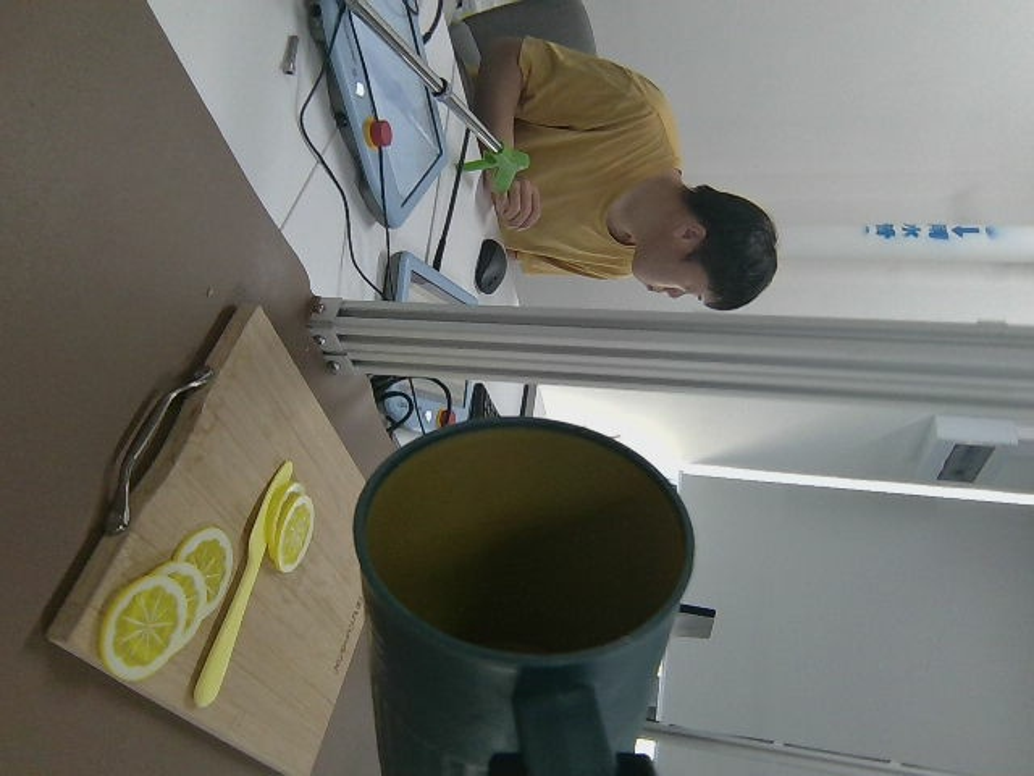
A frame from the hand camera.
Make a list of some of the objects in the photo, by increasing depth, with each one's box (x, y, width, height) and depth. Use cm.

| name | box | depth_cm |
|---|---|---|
| lemon slice | [99, 574, 88, 107] | 42.3 |
| lemon slice | [152, 561, 55, 86] | 45.9 |
| lemon slice | [173, 527, 61, 94] | 48.2 |
| yellow knife | [194, 461, 98, 247] | 48.5 |
| lemon slice | [265, 480, 40, 68] | 54.9 |
| lemon slice | [270, 493, 45, 79] | 56.8 |
| wooden cutting board | [48, 307, 316, 467] | 60.0 |
| black computer mouse | [475, 238, 32, 56] | 136.6 |

